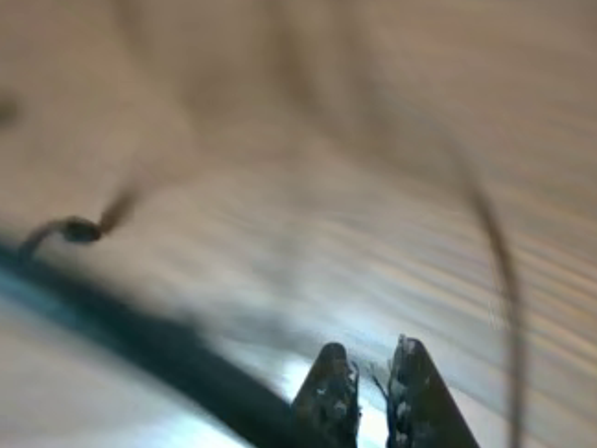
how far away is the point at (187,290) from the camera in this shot 26.1 cm, roughly.
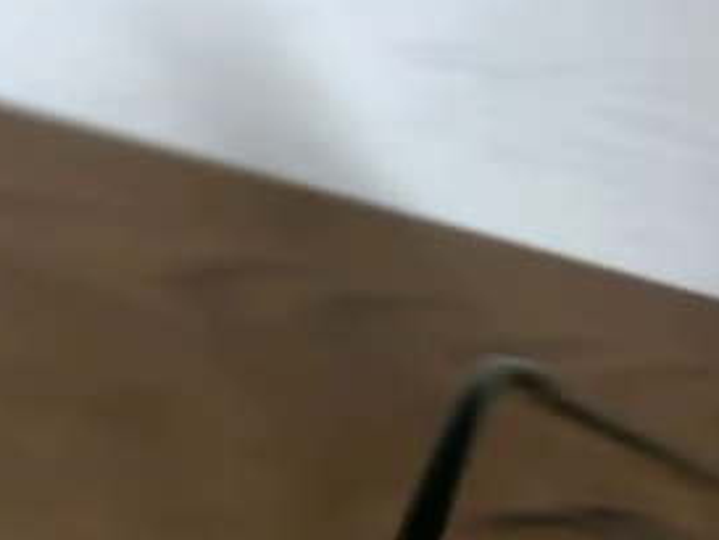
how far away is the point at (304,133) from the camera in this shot 58.1 cm, roughly.
